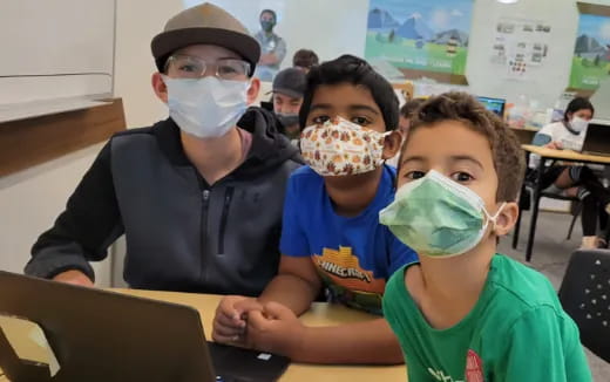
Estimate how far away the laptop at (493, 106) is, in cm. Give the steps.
Endpoints: (477, 99), (506, 102)
Actual size ≈ 30.1 cm
Size in the image = √((506 − 477)² + (102 − 99)²) = 29 px
Focal length ≈ 570 px
Depth = focal length × actual size ÷ size in the image = 570 × 30.1 ÷ 29 = 591.6 cm
